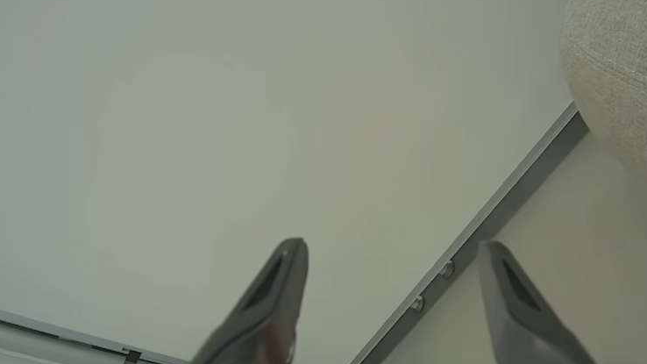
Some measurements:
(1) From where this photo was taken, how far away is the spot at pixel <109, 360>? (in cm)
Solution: Roughly 78.6 cm from the viewpoint.
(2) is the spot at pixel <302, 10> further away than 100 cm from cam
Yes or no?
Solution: no
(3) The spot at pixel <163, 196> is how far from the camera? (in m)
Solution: It's 0.670 m away.
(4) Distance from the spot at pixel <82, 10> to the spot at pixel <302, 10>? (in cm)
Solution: 25.3 cm
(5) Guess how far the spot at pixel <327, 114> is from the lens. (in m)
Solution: Close to 0.620 m.
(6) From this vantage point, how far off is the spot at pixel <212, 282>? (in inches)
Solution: Roughly 29.9 in.
